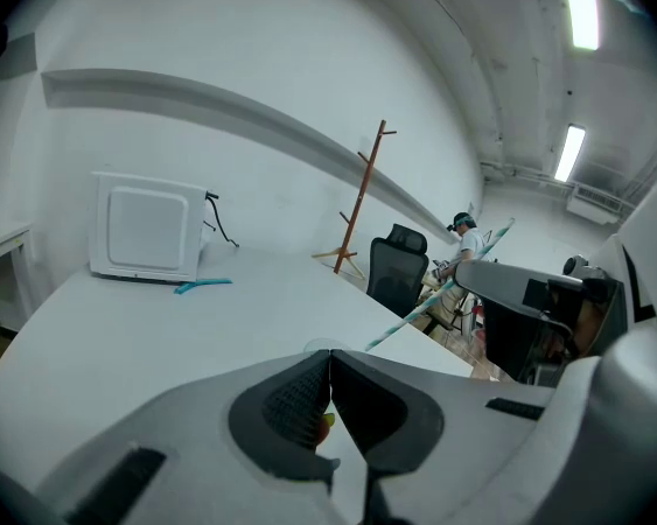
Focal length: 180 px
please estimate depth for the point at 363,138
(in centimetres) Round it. Close to 106 centimetres.
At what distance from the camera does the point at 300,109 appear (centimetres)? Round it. That's 77 centimetres.
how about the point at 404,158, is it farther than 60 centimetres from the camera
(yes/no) yes
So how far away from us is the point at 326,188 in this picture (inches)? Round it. Somewhere near 48 inches.
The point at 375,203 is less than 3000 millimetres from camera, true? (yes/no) yes
